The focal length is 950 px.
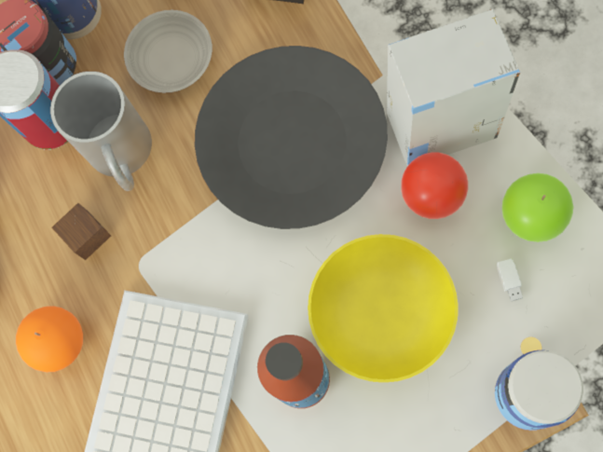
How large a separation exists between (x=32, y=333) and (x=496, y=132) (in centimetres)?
50.5

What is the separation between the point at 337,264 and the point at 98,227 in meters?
0.247

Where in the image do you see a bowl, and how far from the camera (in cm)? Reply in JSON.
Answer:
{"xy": [168, 51], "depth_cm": 104.2}

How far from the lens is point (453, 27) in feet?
2.754

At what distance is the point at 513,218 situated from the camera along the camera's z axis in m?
0.920

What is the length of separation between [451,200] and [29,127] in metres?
0.430

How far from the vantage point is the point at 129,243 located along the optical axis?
996mm

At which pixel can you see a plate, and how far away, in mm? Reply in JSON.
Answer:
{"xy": [291, 137], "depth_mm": 1006}

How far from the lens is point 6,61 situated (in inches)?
36.38

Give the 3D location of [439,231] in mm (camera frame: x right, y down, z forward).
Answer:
(141, 6, 972)

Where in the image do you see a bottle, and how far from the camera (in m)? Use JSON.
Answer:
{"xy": [294, 371], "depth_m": 0.773}

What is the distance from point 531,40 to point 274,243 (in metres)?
0.877

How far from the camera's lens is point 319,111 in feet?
3.314

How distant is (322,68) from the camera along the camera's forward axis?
3.308 feet

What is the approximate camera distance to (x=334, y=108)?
1.010 m

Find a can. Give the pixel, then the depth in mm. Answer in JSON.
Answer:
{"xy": [21, 96], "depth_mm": 914}

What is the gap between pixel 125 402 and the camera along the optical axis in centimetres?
93.9

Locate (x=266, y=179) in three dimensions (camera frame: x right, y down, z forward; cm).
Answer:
(-3.7, -4.9, 99.7)
